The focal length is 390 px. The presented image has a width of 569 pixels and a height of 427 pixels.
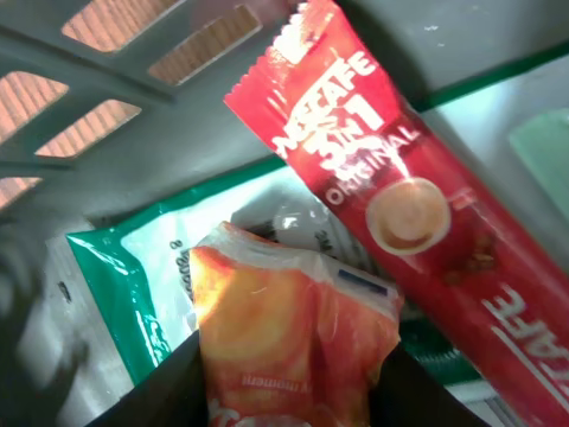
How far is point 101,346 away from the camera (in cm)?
13.0

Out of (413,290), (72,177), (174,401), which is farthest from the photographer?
(72,177)

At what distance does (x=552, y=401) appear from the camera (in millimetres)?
89

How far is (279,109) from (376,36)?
0.034 metres

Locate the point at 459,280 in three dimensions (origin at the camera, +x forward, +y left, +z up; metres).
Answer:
(0.086, -0.039, -0.015)

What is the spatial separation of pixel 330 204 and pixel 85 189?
0.076 m

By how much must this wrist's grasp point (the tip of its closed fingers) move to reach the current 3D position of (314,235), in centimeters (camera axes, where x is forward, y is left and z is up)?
(0.5, -0.9, 2.8)

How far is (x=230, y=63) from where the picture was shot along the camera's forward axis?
9.3 centimetres

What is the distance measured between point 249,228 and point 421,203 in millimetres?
45

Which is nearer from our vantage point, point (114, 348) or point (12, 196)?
point (12, 196)

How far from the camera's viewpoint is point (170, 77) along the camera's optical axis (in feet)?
0.290

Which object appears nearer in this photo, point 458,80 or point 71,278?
point 458,80

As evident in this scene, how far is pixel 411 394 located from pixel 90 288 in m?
0.101

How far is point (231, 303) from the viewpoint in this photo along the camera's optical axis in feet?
0.258

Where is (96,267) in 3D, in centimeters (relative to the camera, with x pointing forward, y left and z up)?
(11.9, 5.8, -1.7)

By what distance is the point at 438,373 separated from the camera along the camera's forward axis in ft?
0.334

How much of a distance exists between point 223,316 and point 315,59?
58 millimetres

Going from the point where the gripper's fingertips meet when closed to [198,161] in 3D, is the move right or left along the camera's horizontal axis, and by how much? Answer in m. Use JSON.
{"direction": "left", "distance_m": 0.023}

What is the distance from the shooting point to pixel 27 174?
3.84 inches

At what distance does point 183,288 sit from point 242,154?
0.138 feet

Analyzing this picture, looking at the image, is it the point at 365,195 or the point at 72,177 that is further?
the point at 72,177

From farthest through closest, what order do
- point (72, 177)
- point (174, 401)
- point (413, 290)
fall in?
point (72, 177) → point (413, 290) → point (174, 401)

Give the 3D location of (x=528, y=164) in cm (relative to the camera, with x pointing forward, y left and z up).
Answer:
(8.8, -5.6, 1.1)

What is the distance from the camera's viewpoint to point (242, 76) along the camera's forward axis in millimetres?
98

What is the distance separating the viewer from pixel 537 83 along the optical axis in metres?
0.089

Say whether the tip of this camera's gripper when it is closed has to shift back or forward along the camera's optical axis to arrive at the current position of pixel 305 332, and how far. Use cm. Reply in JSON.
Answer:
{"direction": "back", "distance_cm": 1.9}

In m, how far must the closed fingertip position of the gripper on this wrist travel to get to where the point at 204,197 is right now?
0.045
